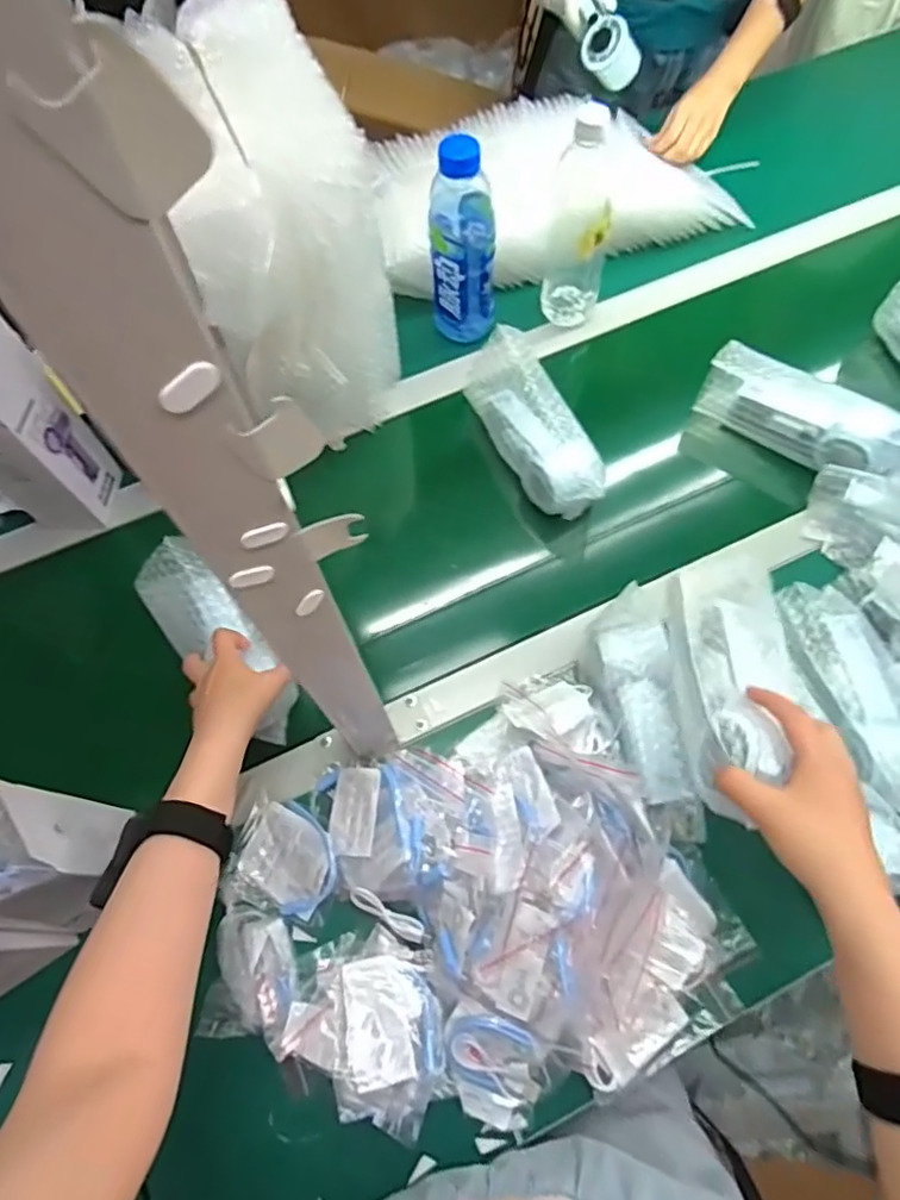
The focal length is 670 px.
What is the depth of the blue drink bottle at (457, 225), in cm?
71.6
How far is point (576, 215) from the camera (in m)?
0.694
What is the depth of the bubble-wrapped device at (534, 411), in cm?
69.1
